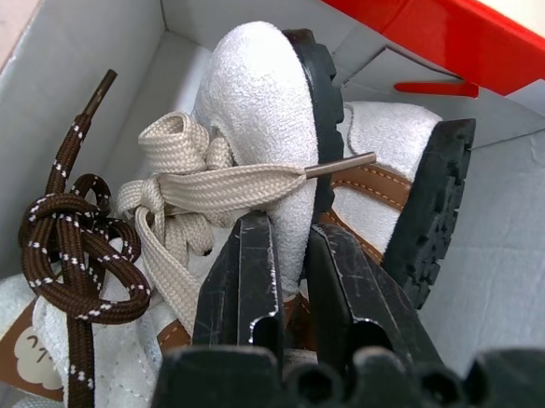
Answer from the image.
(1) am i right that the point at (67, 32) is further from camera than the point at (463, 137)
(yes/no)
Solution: No
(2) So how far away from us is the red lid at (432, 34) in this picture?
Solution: 11.0 centimetres
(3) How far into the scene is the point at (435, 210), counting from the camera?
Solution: 11.1 centimetres
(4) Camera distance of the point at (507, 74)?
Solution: 11.5 centimetres
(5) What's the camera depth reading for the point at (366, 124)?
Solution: 12.1 centimetres
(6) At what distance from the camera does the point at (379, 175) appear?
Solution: 11.2 centimetres
